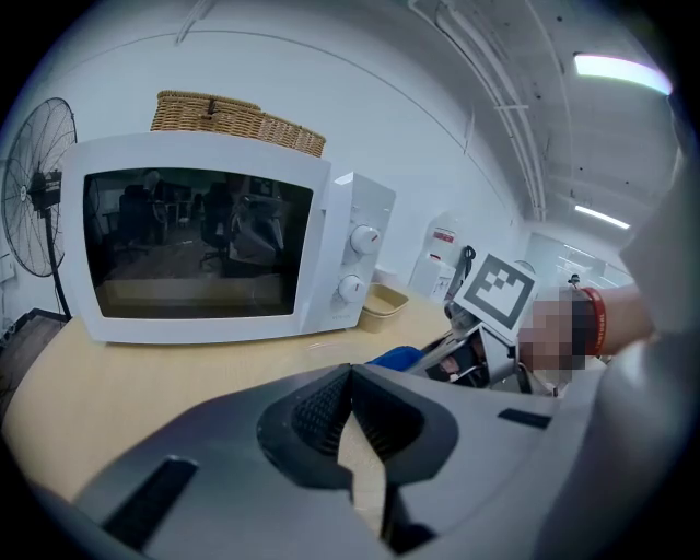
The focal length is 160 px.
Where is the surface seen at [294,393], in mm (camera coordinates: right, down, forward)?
(-24, 48, 62)

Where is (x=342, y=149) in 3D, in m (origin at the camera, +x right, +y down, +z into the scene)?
(-0.050, -0.883, 0.917)

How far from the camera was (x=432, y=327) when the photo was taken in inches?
16.16

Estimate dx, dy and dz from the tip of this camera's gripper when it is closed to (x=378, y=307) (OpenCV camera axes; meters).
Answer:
(0.064, 0.010, 0.304)

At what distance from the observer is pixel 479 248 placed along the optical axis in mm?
2221

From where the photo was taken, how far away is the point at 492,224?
2.208 m

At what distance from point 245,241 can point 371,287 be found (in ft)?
1.109

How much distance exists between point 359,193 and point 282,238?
0.111 metres

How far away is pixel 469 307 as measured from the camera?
0.401 ft

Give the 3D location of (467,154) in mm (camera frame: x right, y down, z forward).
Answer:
(1380, -1515, 1416)

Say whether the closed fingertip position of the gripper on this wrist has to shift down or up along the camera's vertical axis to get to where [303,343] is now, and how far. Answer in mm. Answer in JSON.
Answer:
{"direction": "down", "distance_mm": 44}

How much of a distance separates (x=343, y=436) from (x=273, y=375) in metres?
0.110

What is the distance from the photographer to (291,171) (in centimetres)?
14.8

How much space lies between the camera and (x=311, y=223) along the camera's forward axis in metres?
0.185

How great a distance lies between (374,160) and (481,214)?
6.407ft

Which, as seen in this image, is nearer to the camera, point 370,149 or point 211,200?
point 211,200

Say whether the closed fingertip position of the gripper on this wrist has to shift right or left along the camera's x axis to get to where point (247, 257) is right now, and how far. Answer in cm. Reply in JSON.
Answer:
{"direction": "left", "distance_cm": 12.4}

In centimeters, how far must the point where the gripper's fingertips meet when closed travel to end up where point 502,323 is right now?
11.8

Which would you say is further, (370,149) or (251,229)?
(370,149)

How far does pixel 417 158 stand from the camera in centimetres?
117.0

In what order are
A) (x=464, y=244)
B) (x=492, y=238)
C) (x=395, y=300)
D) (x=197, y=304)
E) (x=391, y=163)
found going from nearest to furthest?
(x=197, y=304) < (x=395, y=300) < (x=391, y=163) < (x=464, y=244) < (x=492, y=238)

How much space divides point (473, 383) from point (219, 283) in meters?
0.304

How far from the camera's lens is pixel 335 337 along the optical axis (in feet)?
0.932

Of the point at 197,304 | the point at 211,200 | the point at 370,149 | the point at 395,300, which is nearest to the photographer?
the point at 211,200

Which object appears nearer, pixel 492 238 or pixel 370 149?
pixel 370 149

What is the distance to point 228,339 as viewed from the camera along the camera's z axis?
7.32 inches

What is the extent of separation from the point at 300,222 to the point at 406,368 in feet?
0.668
